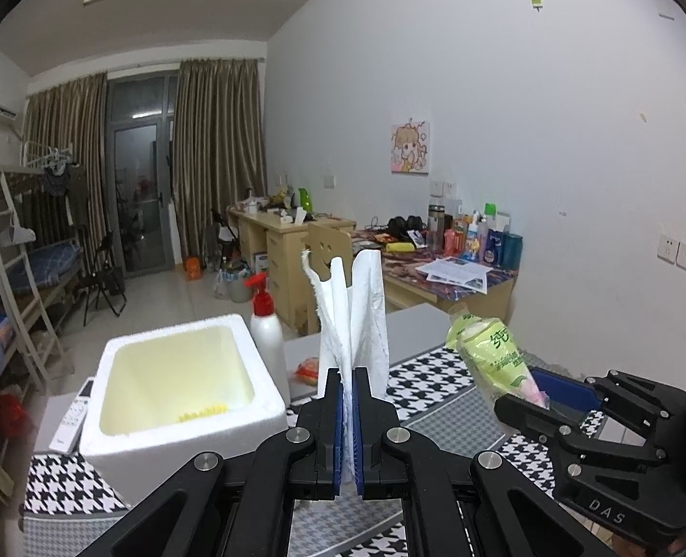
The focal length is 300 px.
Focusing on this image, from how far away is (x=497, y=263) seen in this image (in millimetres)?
1141

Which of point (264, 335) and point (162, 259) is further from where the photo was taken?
point (162, 259)

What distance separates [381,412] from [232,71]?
416.9cm

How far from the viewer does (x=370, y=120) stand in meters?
1.765

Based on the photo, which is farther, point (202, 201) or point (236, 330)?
point (202, 201)

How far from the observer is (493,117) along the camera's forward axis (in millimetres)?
1067

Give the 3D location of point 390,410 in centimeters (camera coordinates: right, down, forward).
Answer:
(1.5, 4.2, 8.8)

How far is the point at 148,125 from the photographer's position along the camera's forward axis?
273.2 cm

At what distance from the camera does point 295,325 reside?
2040 mm

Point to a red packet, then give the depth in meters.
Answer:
[307, 372], 0.459 meters

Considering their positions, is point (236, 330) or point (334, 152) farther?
point (334, 152)

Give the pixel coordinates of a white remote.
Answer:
(73, 420)

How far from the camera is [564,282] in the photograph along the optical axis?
94.8cm

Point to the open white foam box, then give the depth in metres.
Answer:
(175, 388), 0.298 metres

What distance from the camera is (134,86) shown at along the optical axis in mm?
2416

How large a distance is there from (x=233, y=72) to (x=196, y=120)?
2.626 ft

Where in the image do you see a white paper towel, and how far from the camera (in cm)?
(353, 321), 13.0 cm

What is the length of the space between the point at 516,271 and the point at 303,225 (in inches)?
51.62

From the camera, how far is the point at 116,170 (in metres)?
2.677

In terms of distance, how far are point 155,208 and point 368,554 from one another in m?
3.938

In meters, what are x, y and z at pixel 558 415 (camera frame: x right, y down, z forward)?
(0.117, 0.071, 0.116)
